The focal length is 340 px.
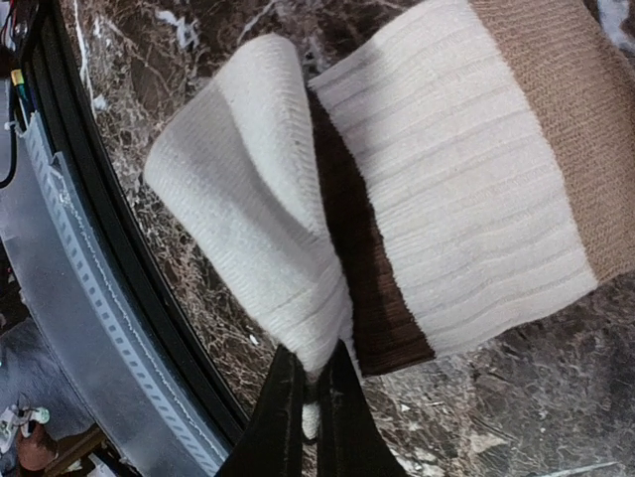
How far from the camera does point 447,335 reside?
0.261 ft

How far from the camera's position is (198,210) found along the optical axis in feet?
0.206

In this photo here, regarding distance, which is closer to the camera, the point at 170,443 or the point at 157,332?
the point at 157,332

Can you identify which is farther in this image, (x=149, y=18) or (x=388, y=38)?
(x=149, y=18)

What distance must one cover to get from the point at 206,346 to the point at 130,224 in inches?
3.02

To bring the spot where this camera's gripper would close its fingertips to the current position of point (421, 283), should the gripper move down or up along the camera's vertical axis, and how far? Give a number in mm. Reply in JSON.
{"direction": "up", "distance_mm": 19}

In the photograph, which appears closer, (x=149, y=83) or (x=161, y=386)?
(x=149, y=83)

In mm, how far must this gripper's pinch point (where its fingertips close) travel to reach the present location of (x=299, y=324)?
17

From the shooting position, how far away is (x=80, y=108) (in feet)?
0.523

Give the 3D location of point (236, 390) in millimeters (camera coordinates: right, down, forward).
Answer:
(-39, 82, 170)

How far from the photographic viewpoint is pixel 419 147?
0.070m

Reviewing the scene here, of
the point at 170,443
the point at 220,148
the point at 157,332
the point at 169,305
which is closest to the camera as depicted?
the point at 220,148

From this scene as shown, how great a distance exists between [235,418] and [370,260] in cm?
16.1

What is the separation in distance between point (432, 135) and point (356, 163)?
0.019 metres

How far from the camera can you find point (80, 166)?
17.8 cm

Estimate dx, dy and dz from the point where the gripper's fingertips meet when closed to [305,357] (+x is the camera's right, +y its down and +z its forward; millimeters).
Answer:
(-2, -5, -10)

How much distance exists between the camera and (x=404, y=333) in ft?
0.270

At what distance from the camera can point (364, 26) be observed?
78 millimetres

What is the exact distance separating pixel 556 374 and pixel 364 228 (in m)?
0.080

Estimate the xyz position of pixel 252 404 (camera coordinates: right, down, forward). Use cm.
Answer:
(-3.0, 9.0, 16.8)

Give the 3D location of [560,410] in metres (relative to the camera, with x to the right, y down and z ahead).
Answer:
(0.087, 0.059, 0.085)

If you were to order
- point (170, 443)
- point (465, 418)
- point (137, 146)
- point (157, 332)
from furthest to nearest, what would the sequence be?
point (170, 443)
point (157, 332)
point (137, 146)
point (465, 418)

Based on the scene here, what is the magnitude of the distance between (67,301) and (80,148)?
0.184 metres

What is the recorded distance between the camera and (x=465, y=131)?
6.5 centimetres

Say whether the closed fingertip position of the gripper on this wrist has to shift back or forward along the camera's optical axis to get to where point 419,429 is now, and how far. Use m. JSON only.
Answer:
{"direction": "forward", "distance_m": 0.037}

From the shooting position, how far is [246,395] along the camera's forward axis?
167mm

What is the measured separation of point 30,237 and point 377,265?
383 millimetres
